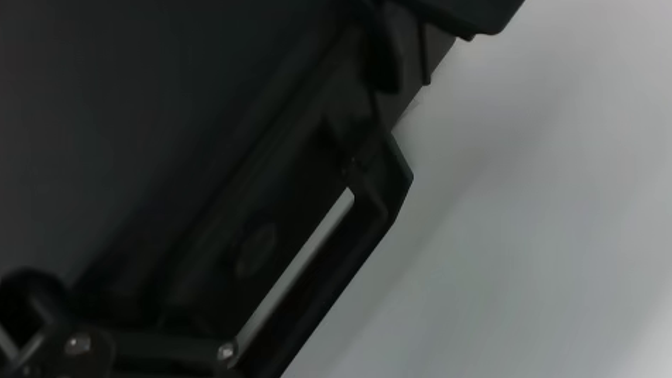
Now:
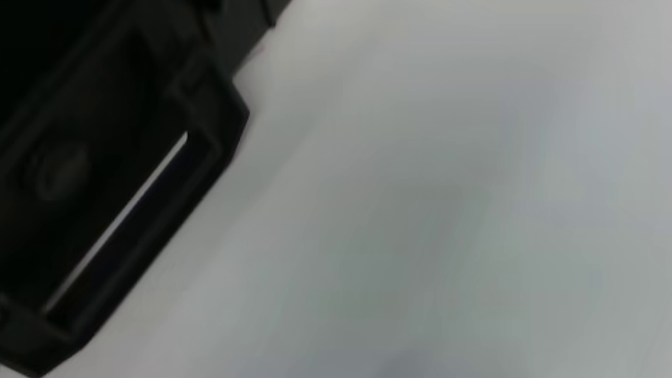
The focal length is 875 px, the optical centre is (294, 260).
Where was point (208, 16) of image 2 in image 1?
[379, 95]
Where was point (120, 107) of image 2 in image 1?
[301, 184]
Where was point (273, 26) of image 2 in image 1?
[428, 83]
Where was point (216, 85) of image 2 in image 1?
[387, 158]
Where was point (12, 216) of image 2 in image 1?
[210, 290]
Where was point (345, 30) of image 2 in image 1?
[500, 87]
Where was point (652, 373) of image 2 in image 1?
out of view
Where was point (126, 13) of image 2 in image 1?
[317, 111]
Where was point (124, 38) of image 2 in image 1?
[313, 131]
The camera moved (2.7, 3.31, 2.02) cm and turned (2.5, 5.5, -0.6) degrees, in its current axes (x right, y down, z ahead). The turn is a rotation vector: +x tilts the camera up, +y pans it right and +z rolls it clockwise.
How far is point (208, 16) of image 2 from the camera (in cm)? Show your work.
Same point in image 1: (379, 95)
Lens distortion: small
Without the rotation = (379, 95) rotated by (-2.5, -5.5, 0.6) degrees = (296, 135)
Shift in y = 135 - 16 = 119 px
Pixels from centre = 135 - 260 = -125 px
Depth = (focal length * move down - pixels from centre * move ahead) / shift = (875 * 3.31 - (-125) * 2.02) / 119 = (2896.25 - (-252.5)) / 119 = 3148.75 / 119 = 26.5 cm
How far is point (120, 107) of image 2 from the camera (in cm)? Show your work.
Same point in image 1: (301, 184)
Lens distortion: small
Without the rotation = (301, 184) rotated by (-2.5, -5.5, 0.6) degrees = (217, 222)
Shift in y = 222 - 107 = 115 px
Pixels from centre = 222 - 260 = -38 px
Depth = (focal length * move down - pixels from centre * move ahead) / shift = (875 * 3.31 - (-38) * 2.02) / 115 = (2896.25 - (-76.76)) / 115 = 2973.01 / 115 = 25.9 cm
